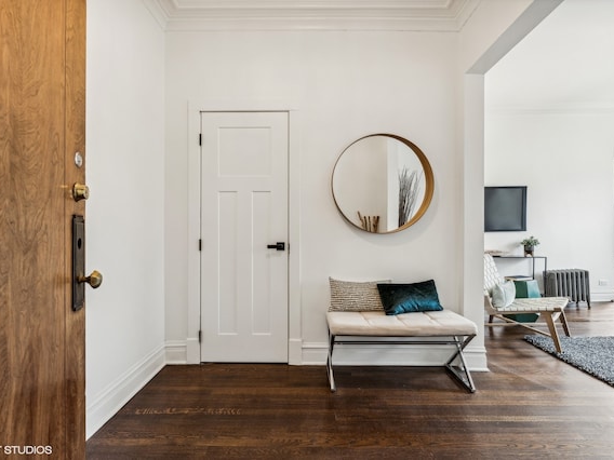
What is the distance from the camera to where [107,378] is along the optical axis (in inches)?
77.8

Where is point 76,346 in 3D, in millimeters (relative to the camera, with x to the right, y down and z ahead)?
(-710, 357, 1061)

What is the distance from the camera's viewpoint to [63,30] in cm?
100

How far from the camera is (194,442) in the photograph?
1772mm

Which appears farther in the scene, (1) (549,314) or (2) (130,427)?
(1) (549,314)

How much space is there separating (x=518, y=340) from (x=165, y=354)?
323 centimetres

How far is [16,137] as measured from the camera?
0.84 meters

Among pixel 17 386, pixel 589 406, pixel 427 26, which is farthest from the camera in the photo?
pixel 427 26

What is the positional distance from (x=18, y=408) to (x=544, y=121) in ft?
20.4

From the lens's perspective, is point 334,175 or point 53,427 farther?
point 334,175

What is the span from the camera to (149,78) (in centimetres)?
254

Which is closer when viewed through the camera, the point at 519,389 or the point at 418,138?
the point at 519,389

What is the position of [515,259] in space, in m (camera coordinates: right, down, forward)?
(3.01, 0.43, 4.98)

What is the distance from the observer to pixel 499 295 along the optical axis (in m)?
3.20

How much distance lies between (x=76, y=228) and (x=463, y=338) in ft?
9.05

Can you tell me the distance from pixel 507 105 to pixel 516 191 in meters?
1.24

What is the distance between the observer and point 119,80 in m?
2.12

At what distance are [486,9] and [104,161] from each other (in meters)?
2.67

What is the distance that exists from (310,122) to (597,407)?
272 centimetres

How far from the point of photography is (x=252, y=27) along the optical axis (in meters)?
2.78

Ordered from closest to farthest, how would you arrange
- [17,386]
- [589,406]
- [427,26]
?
[17,386] → [589,406] → [427,26]

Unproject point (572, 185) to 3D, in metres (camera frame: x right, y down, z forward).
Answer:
(3.88, -0.66, 5.02)

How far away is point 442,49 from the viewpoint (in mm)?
2792
